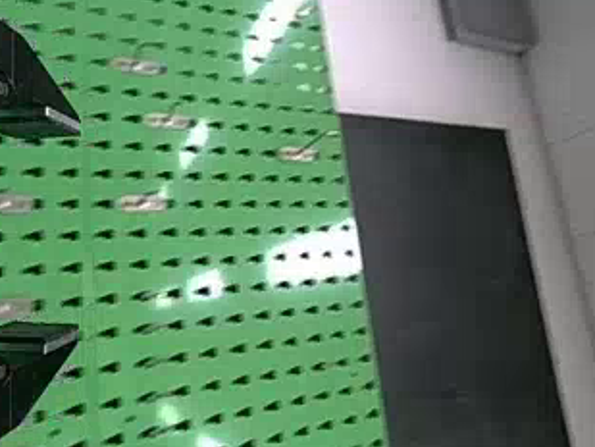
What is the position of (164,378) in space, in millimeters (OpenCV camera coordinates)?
(-201, 235, 608)

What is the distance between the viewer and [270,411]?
68.6cm

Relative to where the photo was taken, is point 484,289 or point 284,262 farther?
point 484,289

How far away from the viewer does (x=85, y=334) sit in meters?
0.569

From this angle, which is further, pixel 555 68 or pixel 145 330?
pixel 555 68

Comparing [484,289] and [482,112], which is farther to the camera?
[482,112]

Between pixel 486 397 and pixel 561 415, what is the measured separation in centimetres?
26.5

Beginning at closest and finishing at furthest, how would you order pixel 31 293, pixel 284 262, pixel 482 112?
pixel 31 293 → pixel 284 262 → pixel 482 112

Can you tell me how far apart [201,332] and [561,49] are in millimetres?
1365

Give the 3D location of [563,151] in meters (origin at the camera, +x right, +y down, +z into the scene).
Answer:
(0.802, -0.219, 1.345)

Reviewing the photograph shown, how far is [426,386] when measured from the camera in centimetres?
91.6

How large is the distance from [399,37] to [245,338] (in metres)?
0.950

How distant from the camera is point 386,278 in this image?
918mm

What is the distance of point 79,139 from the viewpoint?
2.056ft

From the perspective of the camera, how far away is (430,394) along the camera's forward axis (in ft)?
3.009

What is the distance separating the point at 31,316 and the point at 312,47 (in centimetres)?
74.5

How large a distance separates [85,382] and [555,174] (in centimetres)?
140.9

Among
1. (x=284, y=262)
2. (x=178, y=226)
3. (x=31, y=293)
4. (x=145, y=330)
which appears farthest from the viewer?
(x=284, y=262)

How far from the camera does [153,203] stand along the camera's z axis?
2.163 feet

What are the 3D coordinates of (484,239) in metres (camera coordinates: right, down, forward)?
(0.464, 0.042, 1.090)

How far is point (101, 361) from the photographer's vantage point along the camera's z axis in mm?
570

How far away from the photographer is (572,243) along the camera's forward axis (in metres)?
1.327

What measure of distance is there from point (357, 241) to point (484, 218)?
0.407 m
